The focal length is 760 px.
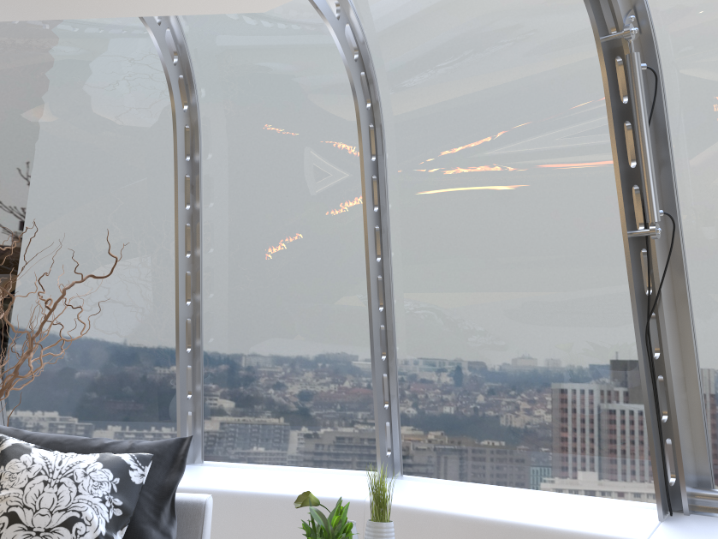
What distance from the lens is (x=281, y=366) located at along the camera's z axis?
4789mm

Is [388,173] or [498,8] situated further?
[388,173]

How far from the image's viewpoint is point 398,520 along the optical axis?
4.07m

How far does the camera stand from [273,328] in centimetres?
477

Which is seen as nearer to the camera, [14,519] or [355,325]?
[14,519]

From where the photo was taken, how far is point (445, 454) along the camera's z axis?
178 inches

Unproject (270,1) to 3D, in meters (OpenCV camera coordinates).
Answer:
(-0.40, -1.21, 3.40)

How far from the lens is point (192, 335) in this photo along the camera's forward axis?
4.79m

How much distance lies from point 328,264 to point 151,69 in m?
1.58

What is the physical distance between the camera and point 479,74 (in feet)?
13.2

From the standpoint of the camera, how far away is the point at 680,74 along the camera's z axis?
347 cm

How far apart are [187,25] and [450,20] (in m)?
1.48

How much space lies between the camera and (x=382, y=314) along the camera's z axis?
4576 millimetres

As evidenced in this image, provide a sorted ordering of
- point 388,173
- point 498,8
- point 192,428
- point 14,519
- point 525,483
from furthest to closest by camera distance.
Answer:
point 192,428 > point 388,173 > point 525,483 > point 498,8 > point 14,519

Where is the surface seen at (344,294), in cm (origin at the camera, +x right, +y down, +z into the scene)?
(-9, 15, 469)

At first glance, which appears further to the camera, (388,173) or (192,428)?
(192,428)

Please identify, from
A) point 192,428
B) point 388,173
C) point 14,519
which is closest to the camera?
point 14,519

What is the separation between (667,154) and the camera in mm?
3505

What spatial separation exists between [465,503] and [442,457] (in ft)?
1.87

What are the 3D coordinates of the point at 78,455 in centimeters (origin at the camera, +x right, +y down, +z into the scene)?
(-114, 76, 308)

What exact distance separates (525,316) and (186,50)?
245 centimetres

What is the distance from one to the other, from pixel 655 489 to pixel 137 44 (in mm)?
3619

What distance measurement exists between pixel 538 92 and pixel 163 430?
3.12 m
